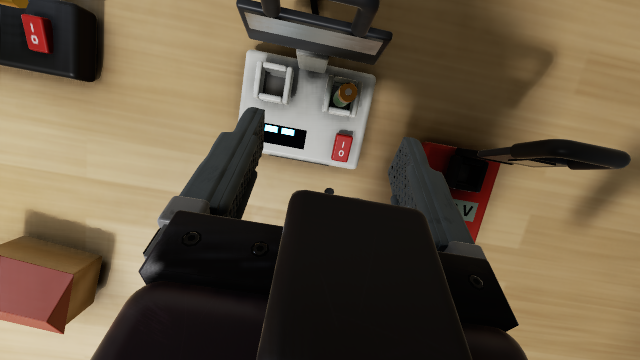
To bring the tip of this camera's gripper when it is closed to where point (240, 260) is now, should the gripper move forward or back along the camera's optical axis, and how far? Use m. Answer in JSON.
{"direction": "back", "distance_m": 0.092}

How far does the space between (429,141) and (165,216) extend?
251mm

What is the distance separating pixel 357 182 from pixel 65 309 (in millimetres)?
302

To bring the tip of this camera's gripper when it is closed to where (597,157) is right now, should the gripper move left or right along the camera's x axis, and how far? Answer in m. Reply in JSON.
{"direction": "right", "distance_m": 0.140}

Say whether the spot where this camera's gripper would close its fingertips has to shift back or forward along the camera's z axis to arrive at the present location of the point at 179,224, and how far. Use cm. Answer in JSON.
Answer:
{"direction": "back", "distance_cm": 8.7}

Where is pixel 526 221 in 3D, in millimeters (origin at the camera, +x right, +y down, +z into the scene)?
(231, 46, 288)

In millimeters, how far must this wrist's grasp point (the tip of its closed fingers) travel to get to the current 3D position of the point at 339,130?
90

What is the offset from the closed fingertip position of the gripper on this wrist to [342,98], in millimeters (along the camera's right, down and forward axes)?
(10, -37, 32)

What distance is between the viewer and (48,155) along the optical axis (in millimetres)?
253

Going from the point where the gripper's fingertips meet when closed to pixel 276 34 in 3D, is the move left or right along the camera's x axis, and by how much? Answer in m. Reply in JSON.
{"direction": "left", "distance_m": 0.034}

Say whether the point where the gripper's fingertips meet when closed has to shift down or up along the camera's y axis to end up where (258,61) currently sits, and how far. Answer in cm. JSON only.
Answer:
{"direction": "up", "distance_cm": 7.4}

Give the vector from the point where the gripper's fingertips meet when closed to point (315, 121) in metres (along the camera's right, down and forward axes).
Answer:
(-0.011, -0.032, 0.083)

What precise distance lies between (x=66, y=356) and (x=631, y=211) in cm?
66.8

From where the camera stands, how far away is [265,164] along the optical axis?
26.4 centimetres

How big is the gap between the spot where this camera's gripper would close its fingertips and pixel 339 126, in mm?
90

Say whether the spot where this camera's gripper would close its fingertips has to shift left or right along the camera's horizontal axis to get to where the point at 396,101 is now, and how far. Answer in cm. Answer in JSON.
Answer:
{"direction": "right", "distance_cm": 7.0}

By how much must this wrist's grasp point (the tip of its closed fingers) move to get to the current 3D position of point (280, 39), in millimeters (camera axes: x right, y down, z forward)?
(-33, -70, 13)

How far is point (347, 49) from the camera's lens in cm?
16.7

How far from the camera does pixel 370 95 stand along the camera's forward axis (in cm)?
23.7

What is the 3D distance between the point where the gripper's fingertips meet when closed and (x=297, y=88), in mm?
101
